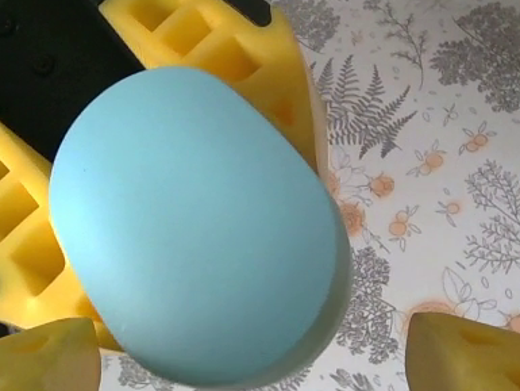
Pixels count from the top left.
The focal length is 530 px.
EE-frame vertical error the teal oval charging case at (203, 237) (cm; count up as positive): 2.5
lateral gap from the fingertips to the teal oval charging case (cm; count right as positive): -0.8
